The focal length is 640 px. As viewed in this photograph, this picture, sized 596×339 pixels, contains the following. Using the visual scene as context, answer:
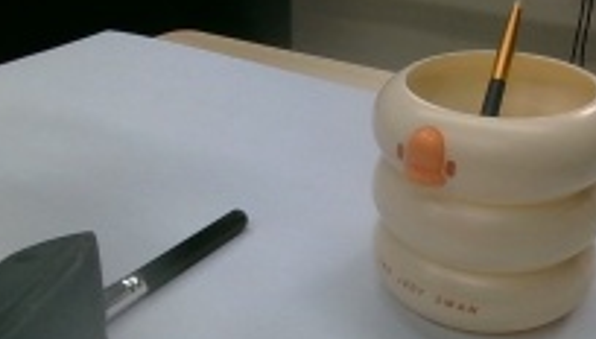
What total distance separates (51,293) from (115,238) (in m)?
0.28

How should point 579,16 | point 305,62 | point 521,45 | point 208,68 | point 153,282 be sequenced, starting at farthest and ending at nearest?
point 521,45 → point 579,16 → point 305,62 → point 208,68 → point 153,282

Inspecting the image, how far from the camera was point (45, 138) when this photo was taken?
1.552ft

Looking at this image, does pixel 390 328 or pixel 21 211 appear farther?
pixel 21 211

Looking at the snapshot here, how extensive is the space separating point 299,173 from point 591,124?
0.21 m

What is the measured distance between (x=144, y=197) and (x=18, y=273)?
315 mm

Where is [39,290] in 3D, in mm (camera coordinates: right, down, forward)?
(-31, 15, 76)

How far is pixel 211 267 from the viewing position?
32.2cm

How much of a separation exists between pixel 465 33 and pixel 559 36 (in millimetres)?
230

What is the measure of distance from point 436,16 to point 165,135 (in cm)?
127.0

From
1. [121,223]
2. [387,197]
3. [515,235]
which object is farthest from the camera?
[121,223]

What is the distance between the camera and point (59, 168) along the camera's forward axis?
1.413ft

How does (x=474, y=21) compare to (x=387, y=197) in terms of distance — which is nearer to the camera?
(x=387, y=197)

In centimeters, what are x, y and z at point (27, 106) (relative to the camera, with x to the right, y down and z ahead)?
(-21.8, -5.0, 53.3)

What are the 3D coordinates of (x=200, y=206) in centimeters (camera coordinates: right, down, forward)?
(-5.7, 2.2, 37.7)

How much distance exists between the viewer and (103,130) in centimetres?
48.1

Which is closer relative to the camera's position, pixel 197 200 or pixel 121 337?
pixel 121 337

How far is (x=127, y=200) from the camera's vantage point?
389 mm

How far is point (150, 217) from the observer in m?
0.37

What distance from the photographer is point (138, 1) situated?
116.3 cm

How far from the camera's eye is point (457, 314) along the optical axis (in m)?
0.26

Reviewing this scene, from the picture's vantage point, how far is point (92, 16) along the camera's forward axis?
1087mm
